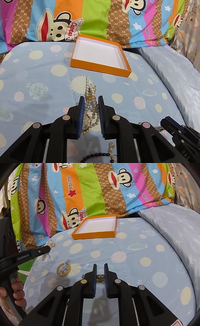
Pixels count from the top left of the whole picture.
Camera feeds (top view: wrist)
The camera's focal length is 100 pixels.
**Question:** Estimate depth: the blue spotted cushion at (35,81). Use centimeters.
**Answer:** Its depth is about 22.3 cm.

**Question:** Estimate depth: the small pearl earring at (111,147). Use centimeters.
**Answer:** Its depth is about 18.0 cm.

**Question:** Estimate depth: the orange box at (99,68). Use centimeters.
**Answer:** Its depth is about 31.2 cm.

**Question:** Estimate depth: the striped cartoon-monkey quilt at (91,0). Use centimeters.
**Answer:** Its depth is about 36.8 cm.

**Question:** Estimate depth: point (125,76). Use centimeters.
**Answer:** Its depth is about 34.4 cm.

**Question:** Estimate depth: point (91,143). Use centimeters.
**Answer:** Its depth is about 17.6 cm.

